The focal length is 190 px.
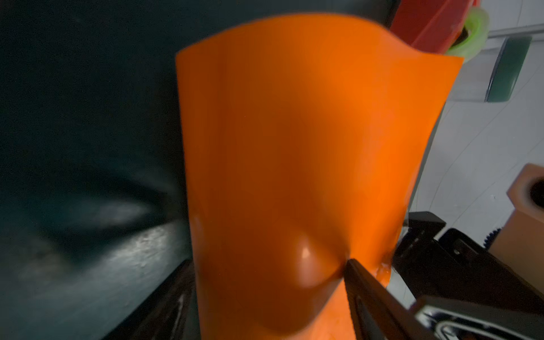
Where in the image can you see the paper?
[294, 147]

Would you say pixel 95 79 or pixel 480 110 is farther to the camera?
pixel 480 110

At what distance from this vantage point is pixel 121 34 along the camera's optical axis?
7.5 centimetres

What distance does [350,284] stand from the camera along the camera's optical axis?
8.6 cm

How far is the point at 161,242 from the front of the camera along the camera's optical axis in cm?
10.8

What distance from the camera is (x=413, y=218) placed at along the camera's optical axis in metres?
0.20

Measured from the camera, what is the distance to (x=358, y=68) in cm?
6.2

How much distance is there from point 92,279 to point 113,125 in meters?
0.07

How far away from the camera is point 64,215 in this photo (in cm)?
7.8

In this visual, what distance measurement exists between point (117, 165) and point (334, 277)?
112 mm

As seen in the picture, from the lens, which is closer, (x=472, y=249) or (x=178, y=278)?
(x=178, y=278)

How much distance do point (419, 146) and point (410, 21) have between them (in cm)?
16.6

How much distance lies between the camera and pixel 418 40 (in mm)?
181

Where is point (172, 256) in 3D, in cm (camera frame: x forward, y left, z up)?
(11.4, 5.8, -5.1)

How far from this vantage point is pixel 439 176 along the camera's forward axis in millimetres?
544

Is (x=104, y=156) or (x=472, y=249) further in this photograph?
(x=472, y=249)

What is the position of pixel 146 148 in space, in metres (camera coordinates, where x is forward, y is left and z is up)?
(0.091, 0.059, 0.008)

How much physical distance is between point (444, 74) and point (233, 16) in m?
0.11
